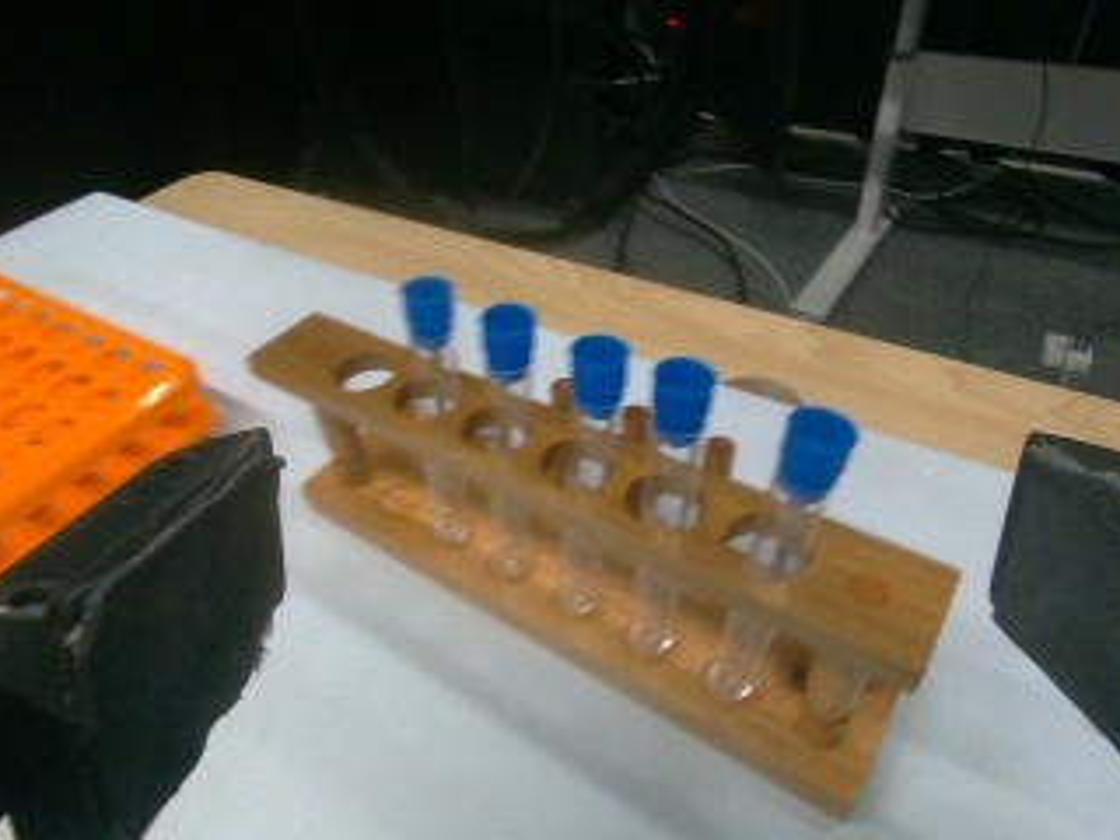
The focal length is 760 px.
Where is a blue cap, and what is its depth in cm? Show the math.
Position in the image: (600, 351)
Edges: (600, 337), (600, 418)
Span in the image = 418 − 337 = 81 px
Physical span ≈ 2.2 cm
Distance = focal length × physical span / span in the image = 760 × 2.2 / 81 = 20.6 cm
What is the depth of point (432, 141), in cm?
161.3
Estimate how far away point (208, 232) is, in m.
0.54
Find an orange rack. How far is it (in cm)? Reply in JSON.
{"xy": [1, 407], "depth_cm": 32.9}
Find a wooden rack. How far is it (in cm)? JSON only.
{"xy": [855, 617], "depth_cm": 18.2}
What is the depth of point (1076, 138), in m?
1.36
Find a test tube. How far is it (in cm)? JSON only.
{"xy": [820, 439], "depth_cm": 17.1}
